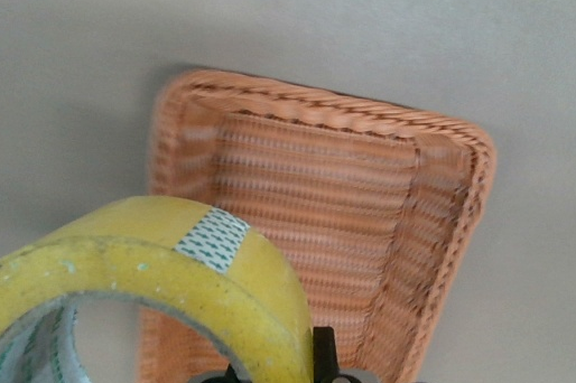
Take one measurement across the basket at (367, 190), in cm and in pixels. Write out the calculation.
Actual size ≈ 24.4 cm
Opposite edges: (152, 147), (456, 269)
Apparent size = sqrt((456 - 152)^2 + (269 - 147)^2) = 328 px
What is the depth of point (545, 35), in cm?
33.3
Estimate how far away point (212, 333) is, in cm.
10.9
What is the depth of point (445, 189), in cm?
33.8
